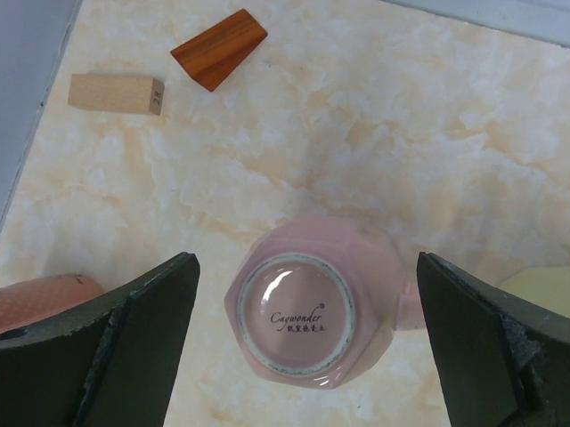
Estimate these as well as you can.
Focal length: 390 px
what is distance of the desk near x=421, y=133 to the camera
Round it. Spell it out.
twenty-four centimetres
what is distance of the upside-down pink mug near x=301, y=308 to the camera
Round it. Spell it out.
fifteen centimetres
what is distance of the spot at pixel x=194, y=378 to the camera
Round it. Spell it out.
twenty-eight centimetres
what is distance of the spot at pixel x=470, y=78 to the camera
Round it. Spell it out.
twenty-four centimetres
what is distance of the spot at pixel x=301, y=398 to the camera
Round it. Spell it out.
twenty-six centimetres
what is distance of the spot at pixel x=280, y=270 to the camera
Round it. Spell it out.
fifteen centimetres
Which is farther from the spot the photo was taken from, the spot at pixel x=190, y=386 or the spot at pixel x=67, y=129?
the spot at pixel x=67, y=129
